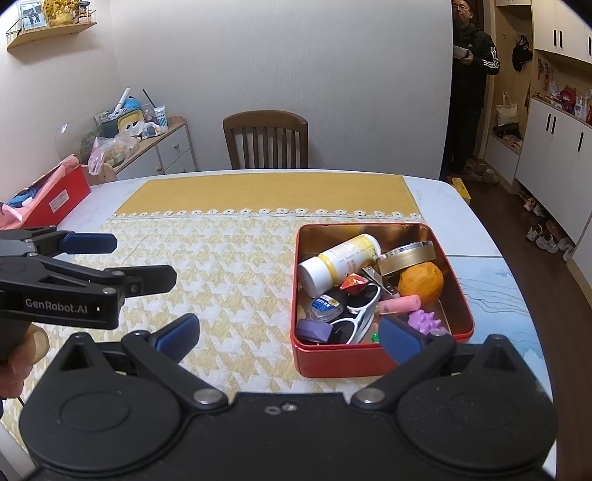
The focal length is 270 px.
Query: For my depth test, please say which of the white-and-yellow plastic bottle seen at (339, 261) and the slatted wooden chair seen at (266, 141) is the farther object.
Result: slatted wooden chair
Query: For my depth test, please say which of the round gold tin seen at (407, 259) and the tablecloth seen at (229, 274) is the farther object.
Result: tablecloth
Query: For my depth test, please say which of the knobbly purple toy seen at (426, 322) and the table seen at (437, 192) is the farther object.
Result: table
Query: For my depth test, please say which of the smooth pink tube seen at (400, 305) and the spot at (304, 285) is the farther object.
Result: spot at (304, 285)
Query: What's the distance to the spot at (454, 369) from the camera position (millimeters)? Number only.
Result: 74
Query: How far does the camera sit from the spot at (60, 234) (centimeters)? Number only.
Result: 16.7
